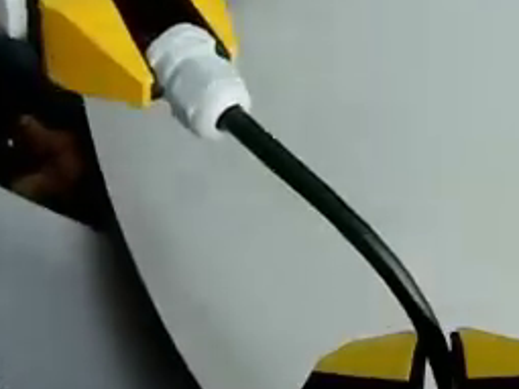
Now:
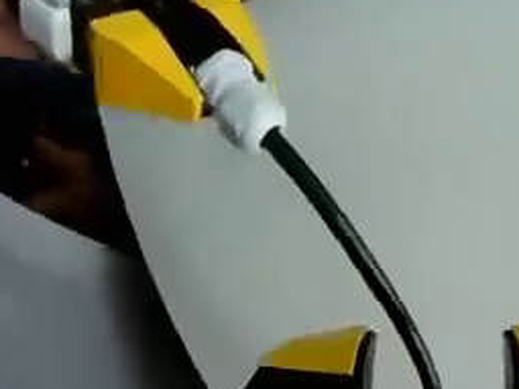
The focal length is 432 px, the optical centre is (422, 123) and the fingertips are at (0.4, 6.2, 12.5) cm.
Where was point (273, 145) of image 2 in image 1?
[236, 126]
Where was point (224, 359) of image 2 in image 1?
[208, 346]
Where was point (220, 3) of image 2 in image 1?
out of view
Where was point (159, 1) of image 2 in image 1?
out of view
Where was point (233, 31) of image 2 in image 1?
[197, 3]
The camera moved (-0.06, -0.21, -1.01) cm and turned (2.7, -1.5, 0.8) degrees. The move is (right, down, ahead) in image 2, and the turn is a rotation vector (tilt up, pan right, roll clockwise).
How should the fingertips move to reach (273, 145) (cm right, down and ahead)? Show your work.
Same point in image 1: (236, 126)
Lens distortion: too large to triangulate
Depth ≈ 11.2 cm
Right of the camera = (x - centre x) * depth / focal length = (273 - 422) * 11.2 / 432 = -3.9 cm
Down from the camera = (y - centre y) * depth / focal length = (145 - 123) * 11.2 / 432 = 0.6 cm
From the fingertips = (right, down, depth) - fingertips = (-3.9, 0.6, 11.2) - (0.4, 6.2, 12.5) = (-4.3, -5.6, -1.3) cm
Between the fingers? no
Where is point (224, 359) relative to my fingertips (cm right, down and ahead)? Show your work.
Same point in image 1: (208, 346)
Lens distortion: too large to triangulate
Depth ≈ 24.0 cm
Right of the camera ≈ -13.4 cm
Down from the camera ≈ 16.1 cm
From the fingertips = (right, down, depth) - fingertips = (-13.4, 16.1, 24.0) - (0.4, 6.2, 12.5) = (-13.8, 9.9, 11.5) cm
Between the fingers? no
